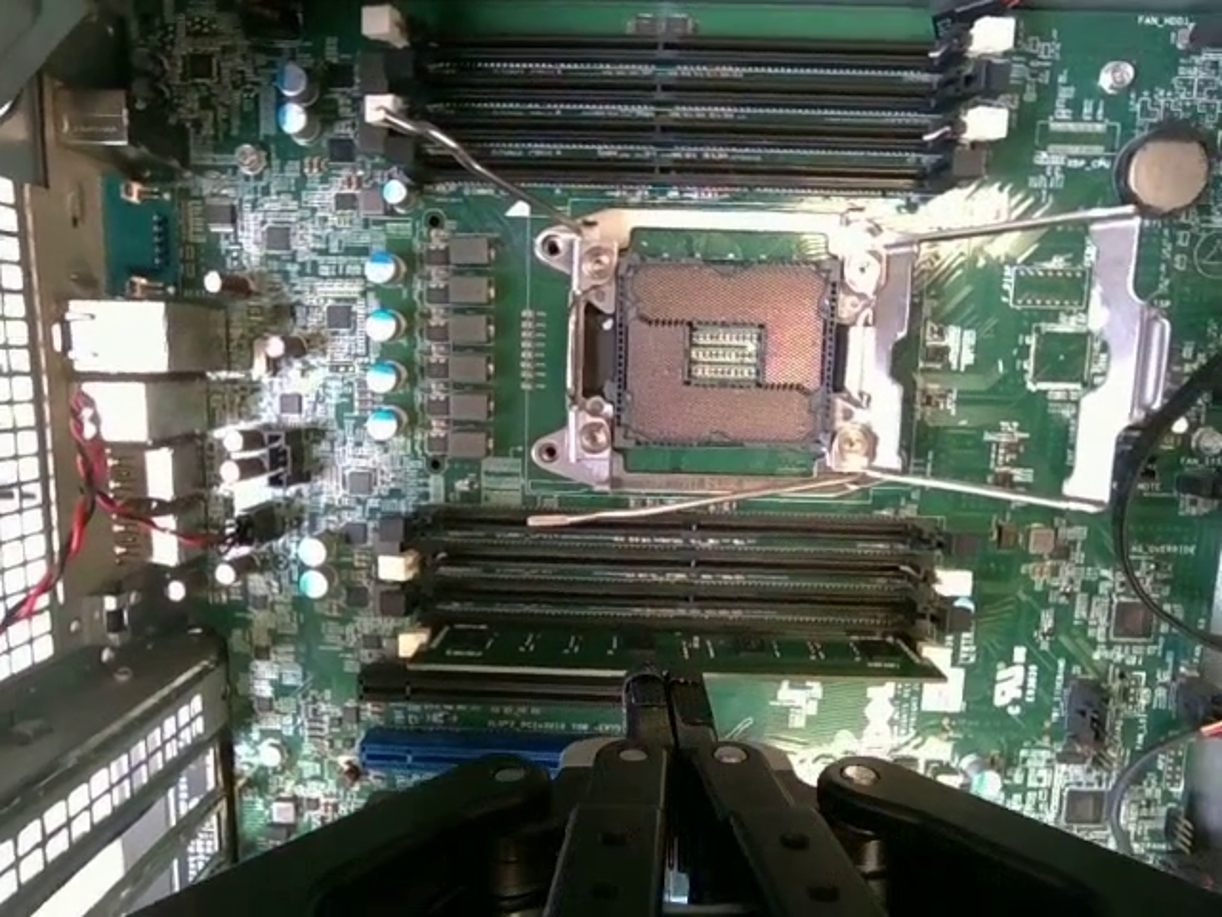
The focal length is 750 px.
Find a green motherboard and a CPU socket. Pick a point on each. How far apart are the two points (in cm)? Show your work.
Green motherboard: at (1003, 354), depth ≈ 20.2 cm
CPU socket: at (694, 352), depth ≈ 20.3 cm
Gap in the image plane ≈ 8.4 cm
Depth gap = 20.3 − 20.2 = 0.1 cm
Distance = √(gap in the image plane² + depth gap²) = √(8.4² + 0.1²) = 8.4 cm
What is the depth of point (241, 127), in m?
0.20
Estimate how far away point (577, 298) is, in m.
0.20
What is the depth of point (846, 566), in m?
0.21
